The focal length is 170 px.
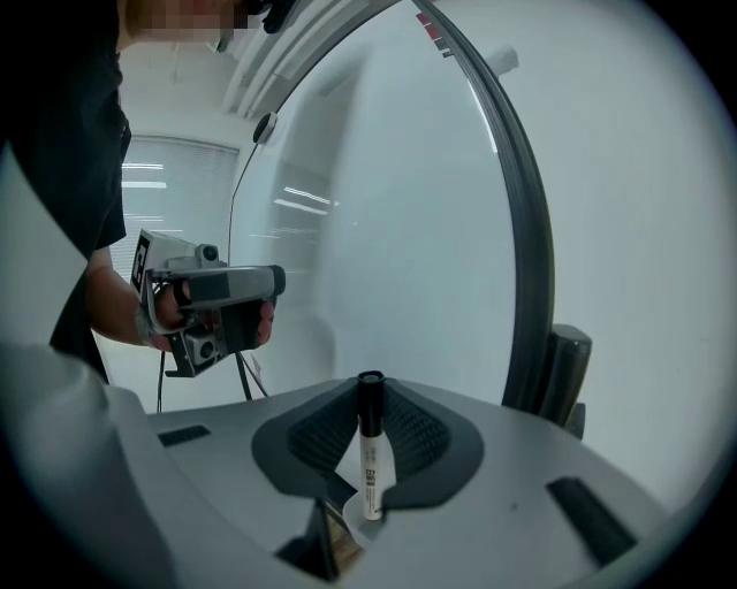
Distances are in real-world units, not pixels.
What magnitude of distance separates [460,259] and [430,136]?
0.319ft

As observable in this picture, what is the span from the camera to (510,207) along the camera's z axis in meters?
0.076

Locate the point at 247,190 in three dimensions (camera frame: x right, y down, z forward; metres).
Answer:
(-0.460, -0.385, 0.518)

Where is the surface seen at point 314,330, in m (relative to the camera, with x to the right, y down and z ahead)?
(-0.071, 0.050, 0.218)

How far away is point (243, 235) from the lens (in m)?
0.521

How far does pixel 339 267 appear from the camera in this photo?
0.576ft

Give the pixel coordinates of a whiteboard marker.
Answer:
(369, 451)

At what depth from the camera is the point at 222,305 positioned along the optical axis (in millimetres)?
109

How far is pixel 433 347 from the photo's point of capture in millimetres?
115

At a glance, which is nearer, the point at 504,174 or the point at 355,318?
the point at 504,174

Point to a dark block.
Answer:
(567,368)

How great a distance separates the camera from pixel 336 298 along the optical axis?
18.2cm

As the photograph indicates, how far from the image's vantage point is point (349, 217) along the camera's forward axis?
0.529 feet

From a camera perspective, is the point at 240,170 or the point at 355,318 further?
the point at 240,170

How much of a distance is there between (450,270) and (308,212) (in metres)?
0.196

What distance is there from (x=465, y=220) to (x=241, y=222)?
77.6 centimetres

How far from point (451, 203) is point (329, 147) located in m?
0.179

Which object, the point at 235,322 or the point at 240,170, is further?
the point at 240,170

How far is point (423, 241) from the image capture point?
115 millimetres
